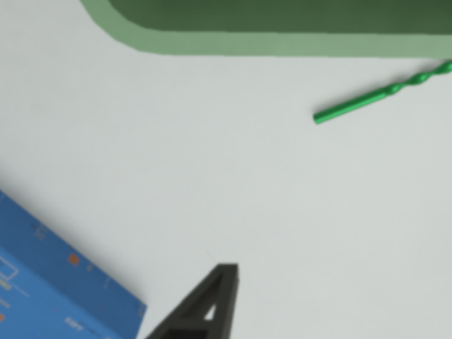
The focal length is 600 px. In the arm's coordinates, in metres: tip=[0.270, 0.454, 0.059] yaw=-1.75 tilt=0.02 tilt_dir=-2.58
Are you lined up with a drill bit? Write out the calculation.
Drill bit: pixel (386, 91)
Spot straight below the gripper: (344, 74)
Gap right in the picture ~ 0.014 m
Gap up in the picture ~ -0.005 m
Picture right, in the arm's axes = (cos(yaw), sin(yaw)) = (cos(-1.75), sin(-1.75)) = (-0.178, -0.984)
Picture up, in the arm's axes = (-sin(yaw), cos(yaw)) = (0.984, -0.178)
Move = gap right * picture right + gap up * picture up = 0.014 * (-0.178, -0.984) + (-0.005) * (0.984, -0.178) = (-0.007, -0.013) m
New position = tip + move = (0.270, 0.454) + (-0.007, -0.013) = (0.263, 0.441) m
Length of the move = sqrt((-0.007)**2 + (-0.013)**2) = 0.015 m
Lined up (within 0.02 m)? 0.015 < 0.02, so yes
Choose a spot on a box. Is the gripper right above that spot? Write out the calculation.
Box: pixel (6, 294)
Spot straight below the gripper: (344, 74)
Gap right in the picture ~ -0.122 m
Gap up in the picture ~ -0.078 m
Picture right, in the arm's axes = (cos(yaw), sin(yaw)) = (cos(-1.75), sin(-1.75)) = (-0.178, -0.984)
Picture up, in the arm's axes = (-sin(yaw), cos(yaw)) = (0.984, -0.178)
Move = gap right * picture right + gap up * picture up = -0.122 * (-0.178, -0.984) + (-0.078) * (0.984, -0.178) = (-0.055, 0.134) m
New position = tip + move = (0.270, 0.454) + (-0.055, 0.134) = (0.215, 0.588) m
Length of the move = sqrt((-0.055)**2 + 0.134**2) = 0.145 m
Lined up (within 0.02 m)? 0.145 >= 0.02, so no
